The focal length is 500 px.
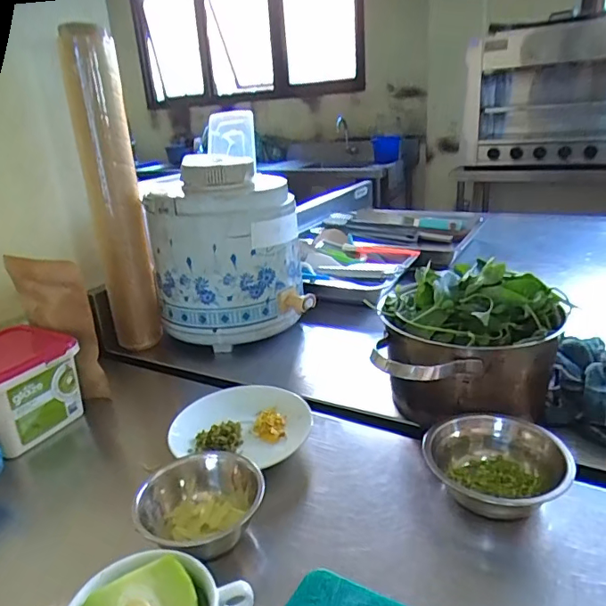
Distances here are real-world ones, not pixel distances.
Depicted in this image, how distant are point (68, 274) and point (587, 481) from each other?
611 millimetres

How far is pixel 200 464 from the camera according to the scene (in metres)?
0.466

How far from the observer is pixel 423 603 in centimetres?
37.8

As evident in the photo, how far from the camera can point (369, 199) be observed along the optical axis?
1698 millimetres

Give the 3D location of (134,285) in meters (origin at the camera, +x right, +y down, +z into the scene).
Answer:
(-0.266, -0.027, 0.786)

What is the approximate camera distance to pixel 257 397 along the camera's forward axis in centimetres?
61.1

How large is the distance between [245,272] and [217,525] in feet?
1.217

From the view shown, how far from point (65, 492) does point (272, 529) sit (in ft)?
1.079

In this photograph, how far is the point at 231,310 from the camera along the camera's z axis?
0.738m

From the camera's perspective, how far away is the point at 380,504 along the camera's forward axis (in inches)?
18.49

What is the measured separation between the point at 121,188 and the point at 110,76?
0.150 meters

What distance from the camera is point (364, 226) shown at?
1360 mm

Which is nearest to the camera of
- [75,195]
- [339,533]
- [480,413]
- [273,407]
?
[339,533]

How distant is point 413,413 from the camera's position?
1.894ft

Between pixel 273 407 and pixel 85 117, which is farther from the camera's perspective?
pixel 85 117

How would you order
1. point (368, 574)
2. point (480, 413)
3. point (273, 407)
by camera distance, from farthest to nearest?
point (273, 407) → point (480, 413) → point (368, 574)

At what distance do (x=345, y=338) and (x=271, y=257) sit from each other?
217mm

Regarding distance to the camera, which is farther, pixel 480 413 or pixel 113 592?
pixel 480 413

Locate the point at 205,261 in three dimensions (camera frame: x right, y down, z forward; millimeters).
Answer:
(-140, -59, 715)

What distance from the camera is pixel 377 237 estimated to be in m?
1.313

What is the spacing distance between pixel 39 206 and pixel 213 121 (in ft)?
3.629

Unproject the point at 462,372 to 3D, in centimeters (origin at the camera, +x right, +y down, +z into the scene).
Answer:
(16.3, 7.1, 50.9)
